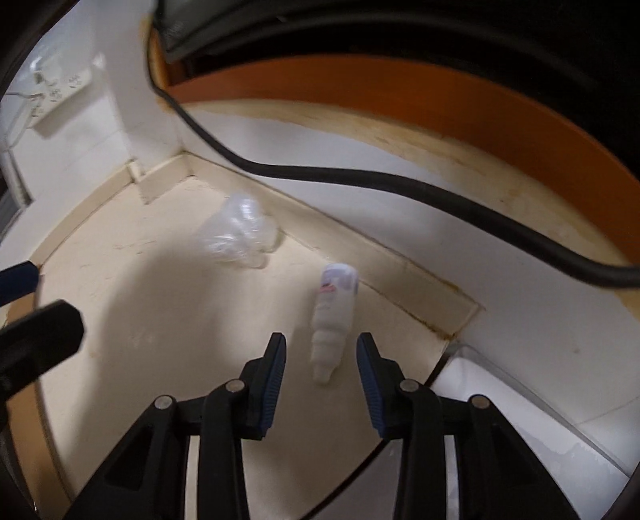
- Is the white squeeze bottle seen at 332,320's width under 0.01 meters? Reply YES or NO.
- NO
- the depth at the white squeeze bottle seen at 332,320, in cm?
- ~13.6 centimeters
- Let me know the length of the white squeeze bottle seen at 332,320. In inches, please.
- ~2.8 inches
